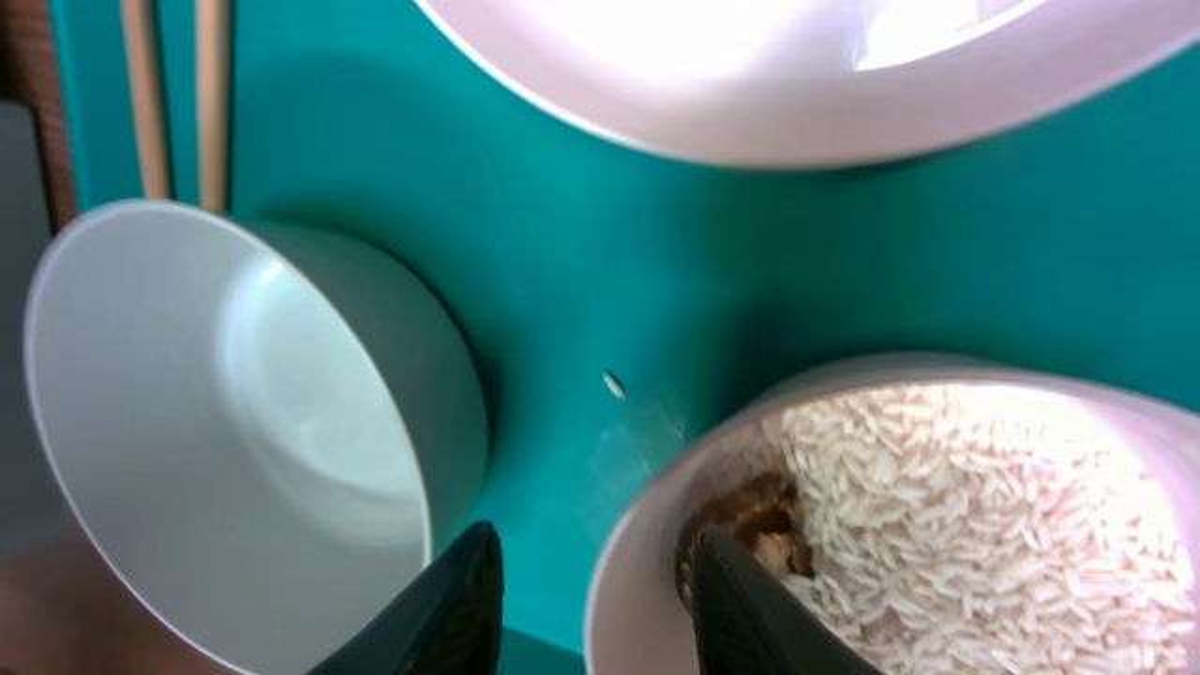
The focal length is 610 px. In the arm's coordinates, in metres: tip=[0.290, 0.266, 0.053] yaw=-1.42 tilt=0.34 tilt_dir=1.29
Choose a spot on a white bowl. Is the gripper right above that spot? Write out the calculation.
White bowl: pixel (255, 396)
Going straight down, the gripper lands at: (669, 413)
Offset right in the picture ≈ -0.129 m
Offset up in the picture ≈ -0.012 m (as if seen from straight overhead; perspective puts the point's pixel above the landing spot)
Picture right, in the arm's axes = (cos(yaw), sin(yaw)) = (cos(-1.42), sin(-1.42)) = (0.150, -0.989)
Picture up, in the arm's axes = (-sin(yaw), cos(yaw)) = (0.989, 0.150)
Move = offset right · picture right + offset up · picture up = -0.129 · (0.150, -0.989) + (-0.012) · (0.989, 0.150) = (-0.031, 0.126) m
Target = tip + move = (0.290, 0.266) + (-0.031, 0.126) = (0.259, 0.392) m
Length of the move = √((-0.031)² + 0.126²) = 0.130 m
Lined up (within 0.02 m)? 0.130 ≥ 0.02, so no
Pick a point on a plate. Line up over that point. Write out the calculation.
Plate: pixel (764, 83)
Going straight down, the gripper lands at: (669, 413)
Offset right in the picture ≈ 0.016 m
Offset up in the picture ≈ 0.074 m
Picture right, in the arm's axes = (cos(yaw), sin(yaw)) = (cos(-1.42), sin(-1.42)) = (0.150, -0.989)
Picture up, in the arm's axes = (-sin(yaw), cos(yaw)) = (0.989, 0.150)
Move = offset right · picture right + offset up · picture up = 0.016 · (0.150, -0.989) + 0.074 · (0.989, 0.150) = (0.076, -0.005) m
Target = tip + move = (0.290, 0.266) + (0.076, -0.005) = (0.366, 0.261) m
Length of the move = √(0.076² + (-0.005)²) = 0.076 m
Already lined up (within 0.02 m)? 0.076 ≥ 0.02, so no
